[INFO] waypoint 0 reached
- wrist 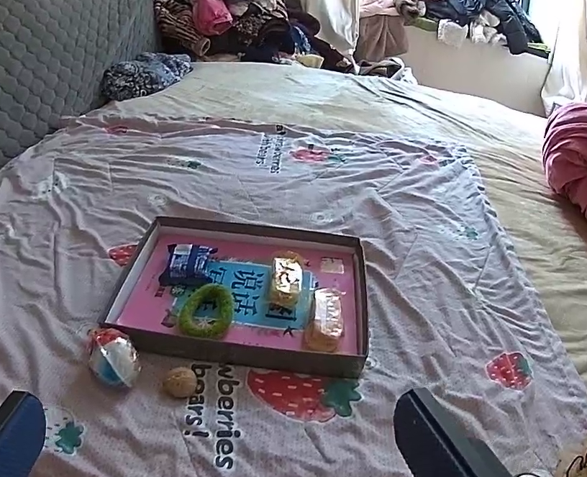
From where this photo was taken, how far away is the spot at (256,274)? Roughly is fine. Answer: 59 cm
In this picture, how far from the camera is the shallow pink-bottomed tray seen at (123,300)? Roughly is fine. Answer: 52 cm
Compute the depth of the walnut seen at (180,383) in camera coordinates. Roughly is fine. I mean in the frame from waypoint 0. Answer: 42 cm
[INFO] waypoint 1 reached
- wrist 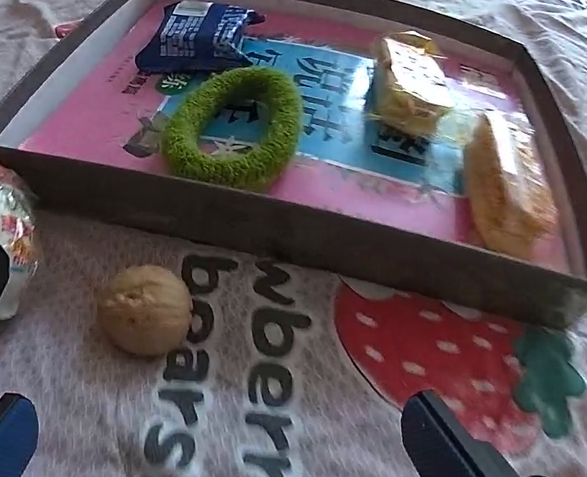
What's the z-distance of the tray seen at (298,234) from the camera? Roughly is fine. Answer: 17 cm
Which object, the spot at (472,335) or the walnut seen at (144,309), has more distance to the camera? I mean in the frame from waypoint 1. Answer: the spot at (472,335)
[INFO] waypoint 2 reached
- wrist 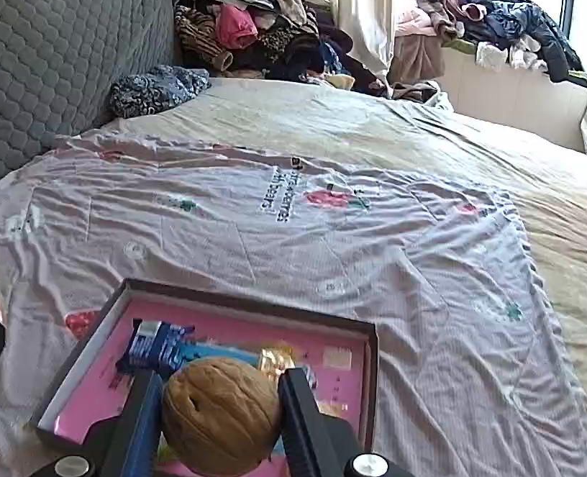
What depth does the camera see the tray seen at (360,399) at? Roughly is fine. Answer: 43 cm
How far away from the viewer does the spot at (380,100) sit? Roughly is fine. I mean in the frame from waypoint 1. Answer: 23 cm
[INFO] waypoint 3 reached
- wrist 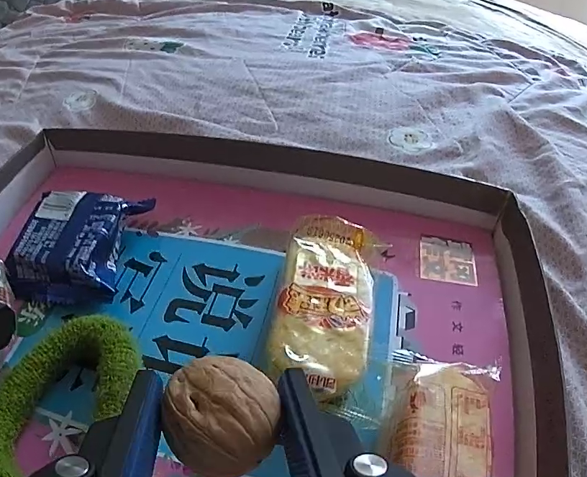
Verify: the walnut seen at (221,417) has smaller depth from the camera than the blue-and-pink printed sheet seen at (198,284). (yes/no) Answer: yes
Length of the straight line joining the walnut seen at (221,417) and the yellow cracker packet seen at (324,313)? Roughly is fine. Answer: 8 cm
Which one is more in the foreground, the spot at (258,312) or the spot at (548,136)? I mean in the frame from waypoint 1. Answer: the spot at (258,312)
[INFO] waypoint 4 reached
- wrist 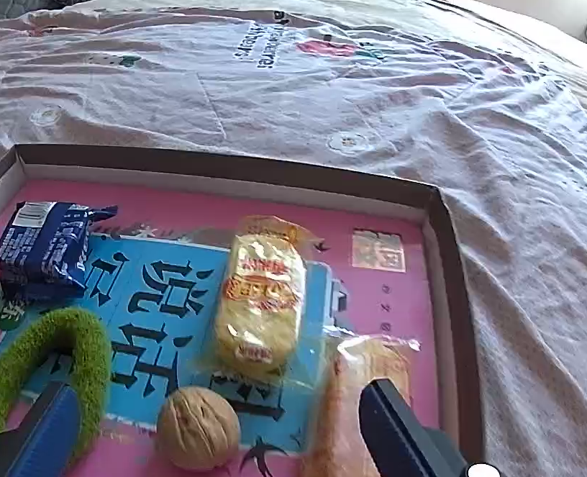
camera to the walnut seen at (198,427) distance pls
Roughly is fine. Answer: 15 cm
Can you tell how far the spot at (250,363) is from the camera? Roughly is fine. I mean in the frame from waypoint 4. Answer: 18 cm
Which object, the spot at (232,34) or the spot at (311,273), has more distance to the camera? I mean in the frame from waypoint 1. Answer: the spot at (232,34)
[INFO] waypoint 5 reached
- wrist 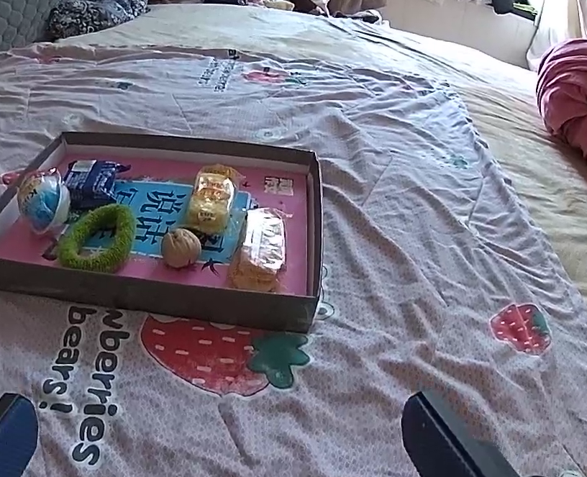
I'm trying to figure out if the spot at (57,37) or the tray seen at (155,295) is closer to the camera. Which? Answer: the tray seen at (155,295)
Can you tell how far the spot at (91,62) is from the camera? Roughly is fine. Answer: 77 cm
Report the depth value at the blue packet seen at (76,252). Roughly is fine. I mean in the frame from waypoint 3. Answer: 19 cm
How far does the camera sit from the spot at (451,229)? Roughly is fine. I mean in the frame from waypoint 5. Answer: 46 cm
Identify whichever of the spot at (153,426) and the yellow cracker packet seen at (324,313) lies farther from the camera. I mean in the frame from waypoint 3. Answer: the yellow cracker packet seen at (324,313)
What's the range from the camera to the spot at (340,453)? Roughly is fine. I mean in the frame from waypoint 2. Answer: 8 cm
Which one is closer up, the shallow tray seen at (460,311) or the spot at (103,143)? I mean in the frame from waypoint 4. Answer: the shallow tray seen at (460,311)
